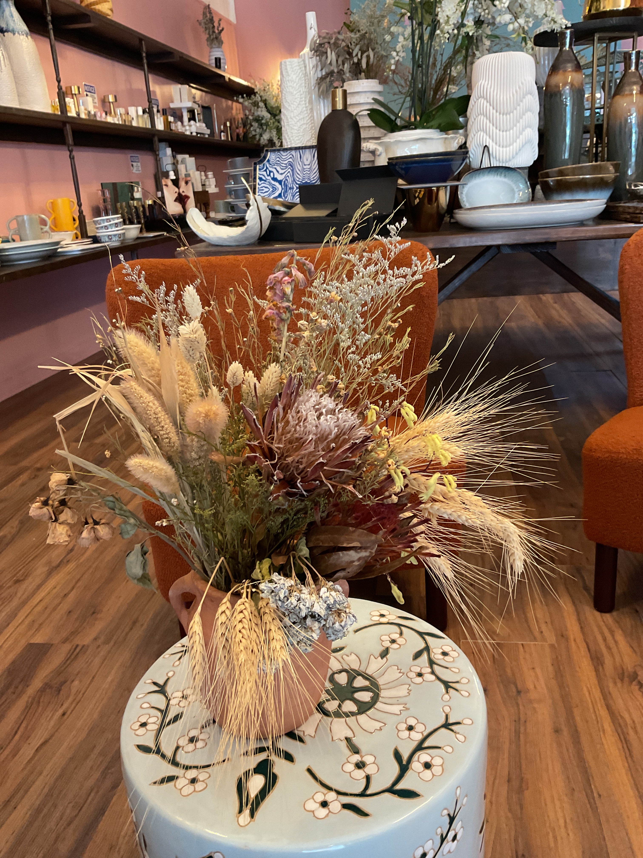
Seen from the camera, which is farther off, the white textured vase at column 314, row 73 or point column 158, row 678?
The white textured vase at column 314, row 73

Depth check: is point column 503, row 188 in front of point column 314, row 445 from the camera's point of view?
No

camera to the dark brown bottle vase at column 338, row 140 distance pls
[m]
2.34 m

